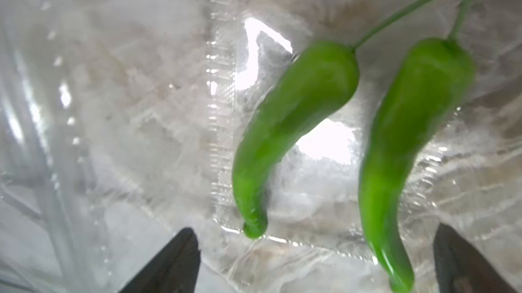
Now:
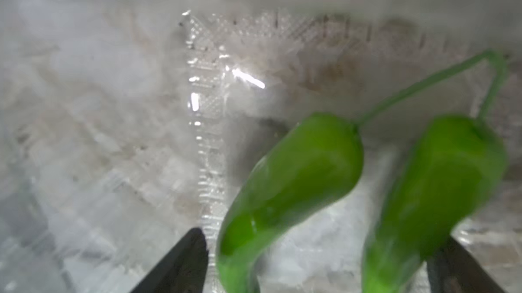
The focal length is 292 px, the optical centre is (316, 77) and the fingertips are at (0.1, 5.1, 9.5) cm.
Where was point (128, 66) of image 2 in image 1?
[171, 6]
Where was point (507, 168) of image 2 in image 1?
[486, 95]
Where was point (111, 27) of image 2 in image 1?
out of view
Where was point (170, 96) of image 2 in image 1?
[205, 35]
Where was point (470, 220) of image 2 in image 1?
[456, 144]
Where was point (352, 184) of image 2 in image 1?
[350, 95]
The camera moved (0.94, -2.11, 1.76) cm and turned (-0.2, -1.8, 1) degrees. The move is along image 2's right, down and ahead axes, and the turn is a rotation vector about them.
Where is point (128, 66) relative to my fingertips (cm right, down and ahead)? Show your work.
In image 1: (171, 6)
Lens distortion: small, but non-square pixels can throw off triangulation
Depth by eye ≈ 9.7 cm
Right of the camera = (x − centre x) × depth / focal length = (128 − 316) × 9.7 / 292 = -6.2 cm
Down from the camera = (y − centre y) × depth / focal length = (66 − 77) × 9.7 / 292 = -0.4 cm
Offset = (right, down, depth) − fingertips = (-6.2, -0.4, 9.7) − (0.1, 5.1, 9.5) = (-6.3, -5.5, 0.2) cm
Would closing now pinch that exact spot? no
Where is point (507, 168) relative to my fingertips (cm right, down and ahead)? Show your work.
In image 1: (486, 95)
Lens distortion: small
With the camera's turn undone = (486, 95) rotated by (0.2, 1.8, -1) degrees = (499, 91)
Parallax in y = 91 − 168 = -77 px
Pixels from centre = 91 − 77 = 14 px
Depth = (focal length × move down − pixels from centre × move ahead) / parallax = (292 × (-2.11) − 14 × 1.76) / (-77) = (-616.12 − 24.64) / (-77) = -640.76 / (-77) = 8.3 cm
Right of the camera ≈ 5.5 cm
Down from the camera ≈ 2.4 cm
Offset = (right, down, depth) − fingertips = (5.5, 2.4, 8.3) − (0.1, 5.1, 9.5) = (5.4, -2.7, -1.2) cm
Would closing now pinch that exact spot? no
